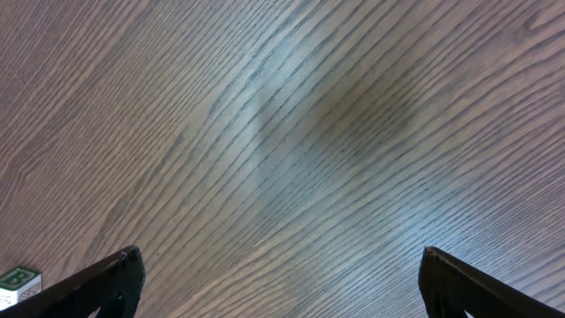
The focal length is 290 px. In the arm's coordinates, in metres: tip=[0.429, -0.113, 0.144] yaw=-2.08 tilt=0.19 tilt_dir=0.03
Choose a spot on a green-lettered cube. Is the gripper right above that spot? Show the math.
Green-lettered cube: at (20, 281)
Where the gripper would land: (299, 153)
Offset right in the picture ≈ -0.288 m
Offset up in the picture ≈ -0.146 m
Picture right, in the arm's axes = (cos(yaw), sin(yaw)) = (cos(-2.08), sin(-2.08)) = (-0.487, -0.873)
Picture up, in the arm's axes = (-sin(yaw), cos(yaw)) = (0.873, -0.487)
Move = offset right · picture right + offset up · picture up = -0.288 · (-0.487, -0.873) + (-0.146) · (0.873, -0.487) = (0.013, 0.323) m
New position = tip + move = (0.429, -0.113) + (0.013, 0.323) = (0.442, 0.210) m
Distance to move = √(0.013² + 0.323²) = 0.323 m
Lined up (within 0.02 m)? 0.323 ≥ 0.02, so no
